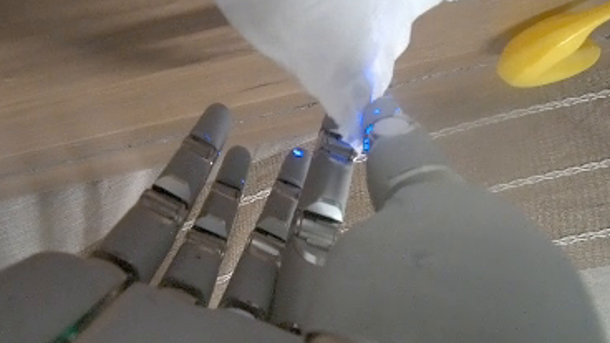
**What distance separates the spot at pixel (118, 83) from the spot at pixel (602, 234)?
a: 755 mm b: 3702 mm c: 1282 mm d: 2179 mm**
a

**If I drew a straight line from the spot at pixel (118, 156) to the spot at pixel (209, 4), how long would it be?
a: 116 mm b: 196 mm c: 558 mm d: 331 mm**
d

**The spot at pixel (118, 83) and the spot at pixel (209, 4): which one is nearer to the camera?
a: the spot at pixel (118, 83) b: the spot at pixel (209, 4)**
b

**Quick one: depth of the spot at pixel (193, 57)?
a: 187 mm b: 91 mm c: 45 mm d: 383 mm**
a

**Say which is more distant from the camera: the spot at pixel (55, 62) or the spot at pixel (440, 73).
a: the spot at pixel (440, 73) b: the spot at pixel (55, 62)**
a

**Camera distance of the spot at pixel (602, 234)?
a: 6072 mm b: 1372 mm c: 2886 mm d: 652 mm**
d

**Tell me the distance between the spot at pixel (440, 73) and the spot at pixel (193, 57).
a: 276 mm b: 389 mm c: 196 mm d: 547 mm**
a

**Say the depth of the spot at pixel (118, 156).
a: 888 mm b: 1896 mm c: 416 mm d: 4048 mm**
c

